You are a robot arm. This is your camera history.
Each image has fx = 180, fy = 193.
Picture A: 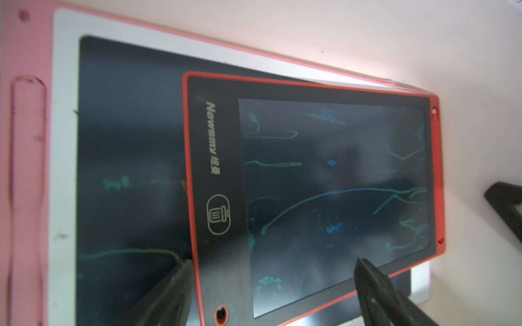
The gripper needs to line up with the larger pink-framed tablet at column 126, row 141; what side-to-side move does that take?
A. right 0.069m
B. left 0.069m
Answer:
B.
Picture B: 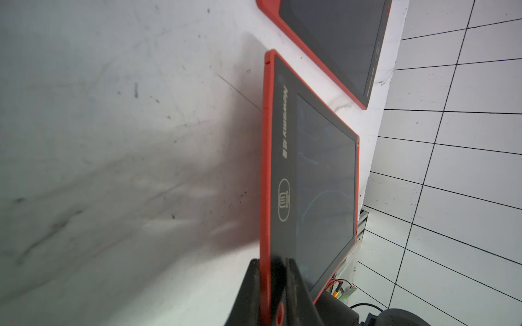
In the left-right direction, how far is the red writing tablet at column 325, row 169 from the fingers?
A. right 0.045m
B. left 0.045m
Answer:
A.
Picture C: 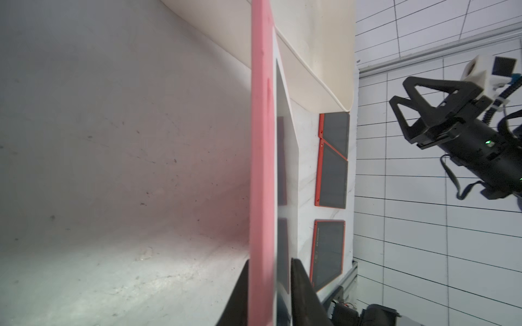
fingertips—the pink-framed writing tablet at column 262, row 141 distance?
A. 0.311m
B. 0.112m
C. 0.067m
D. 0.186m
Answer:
C.
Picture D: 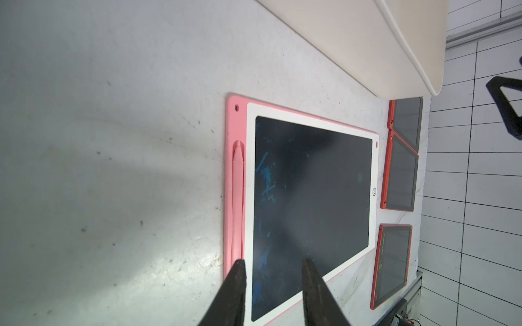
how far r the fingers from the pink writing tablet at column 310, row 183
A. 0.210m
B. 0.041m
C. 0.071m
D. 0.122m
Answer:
D.
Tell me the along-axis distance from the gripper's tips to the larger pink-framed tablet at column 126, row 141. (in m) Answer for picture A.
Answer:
0.021m
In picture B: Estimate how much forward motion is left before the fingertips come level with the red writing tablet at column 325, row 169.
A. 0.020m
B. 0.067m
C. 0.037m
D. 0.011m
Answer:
B.
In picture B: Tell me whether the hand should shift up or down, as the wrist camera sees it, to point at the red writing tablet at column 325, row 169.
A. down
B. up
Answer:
B.
